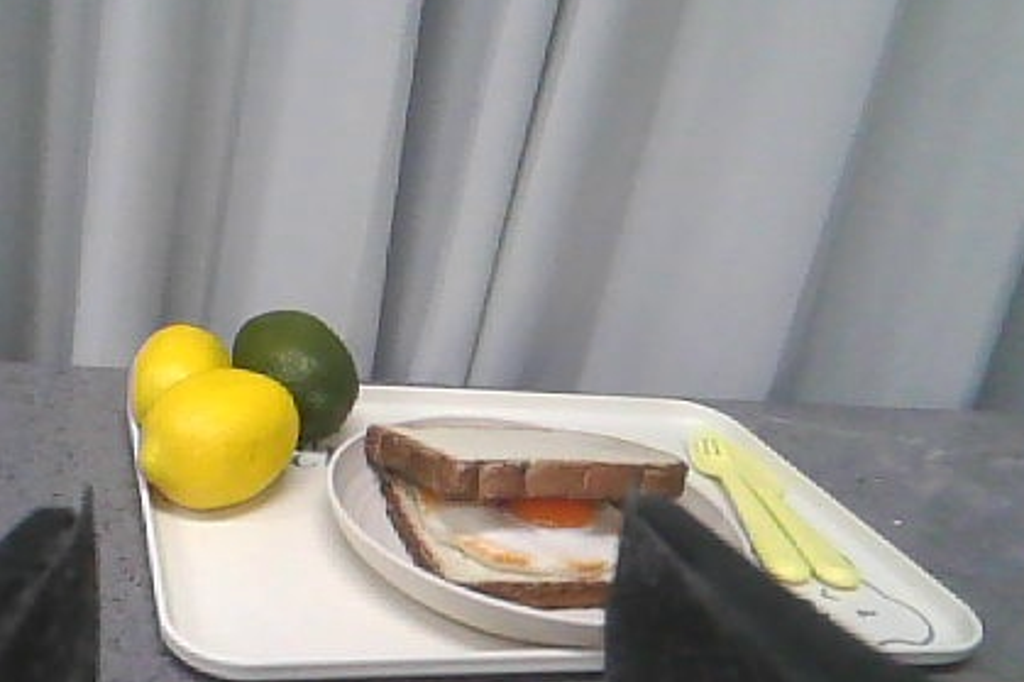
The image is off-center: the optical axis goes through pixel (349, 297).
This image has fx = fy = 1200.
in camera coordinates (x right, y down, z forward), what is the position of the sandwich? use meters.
(0.070, 0.097, 0.546)
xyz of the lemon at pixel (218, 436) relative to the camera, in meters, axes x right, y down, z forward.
(-0.060, 0.063, 0.546)
